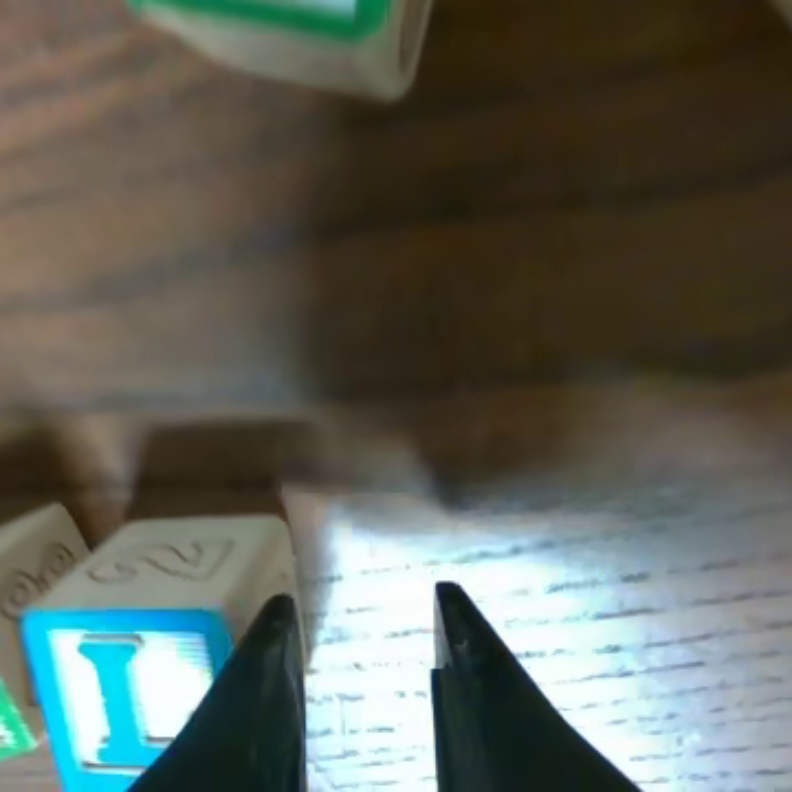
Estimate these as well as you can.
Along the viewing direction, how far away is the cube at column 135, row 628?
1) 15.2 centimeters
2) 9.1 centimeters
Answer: 2
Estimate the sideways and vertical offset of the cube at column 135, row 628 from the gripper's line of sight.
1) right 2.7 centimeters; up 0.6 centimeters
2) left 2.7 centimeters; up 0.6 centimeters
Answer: 2
